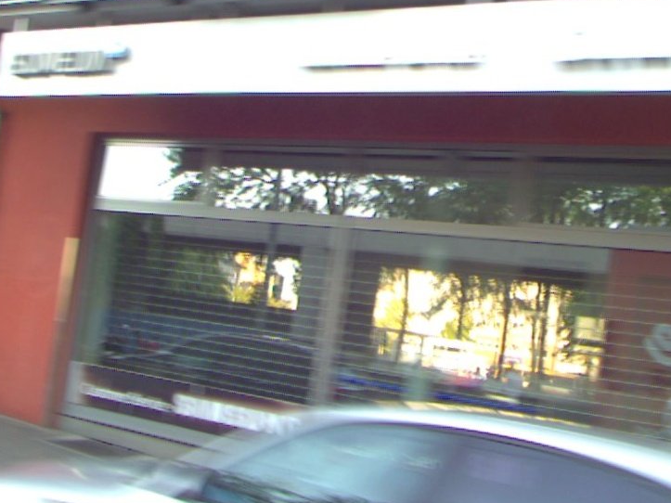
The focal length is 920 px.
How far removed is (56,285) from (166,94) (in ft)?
10.00

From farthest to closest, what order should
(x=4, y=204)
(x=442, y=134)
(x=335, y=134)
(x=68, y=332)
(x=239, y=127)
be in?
(x=4, y=204) → (x=68, y=332) → (x=239, y=127) → (x=335, y=134) → (x=442, y=134)

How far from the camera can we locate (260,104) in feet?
29.1

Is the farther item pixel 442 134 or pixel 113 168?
pixel 113 168

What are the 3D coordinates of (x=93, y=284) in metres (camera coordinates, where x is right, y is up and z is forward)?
(-2.66, -0.36, 10.06)

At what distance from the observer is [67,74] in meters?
8.44

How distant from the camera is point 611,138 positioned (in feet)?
23.5

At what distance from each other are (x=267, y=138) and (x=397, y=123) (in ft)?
4.69

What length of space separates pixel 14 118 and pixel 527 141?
6141mm

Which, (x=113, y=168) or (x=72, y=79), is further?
(x=113, y=168)

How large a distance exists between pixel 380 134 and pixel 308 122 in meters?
0.78

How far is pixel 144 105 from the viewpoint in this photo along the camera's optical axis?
960 centimetres

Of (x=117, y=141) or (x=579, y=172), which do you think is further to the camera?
(x=117, y=141)

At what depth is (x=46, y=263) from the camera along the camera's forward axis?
394 inches

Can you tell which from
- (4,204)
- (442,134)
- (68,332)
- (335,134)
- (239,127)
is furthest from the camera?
(4,204)

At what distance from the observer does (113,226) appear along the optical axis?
10307mm

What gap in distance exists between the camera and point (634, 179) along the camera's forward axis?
827 centimetres

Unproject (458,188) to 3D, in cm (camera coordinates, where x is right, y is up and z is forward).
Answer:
(112, 54, 842)

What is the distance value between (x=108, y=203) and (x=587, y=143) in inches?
201

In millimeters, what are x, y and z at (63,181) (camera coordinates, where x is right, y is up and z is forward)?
(-2966, 715, 10072)

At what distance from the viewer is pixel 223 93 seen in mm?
7538

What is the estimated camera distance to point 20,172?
10437mm

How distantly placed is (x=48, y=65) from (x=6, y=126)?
2430 mm
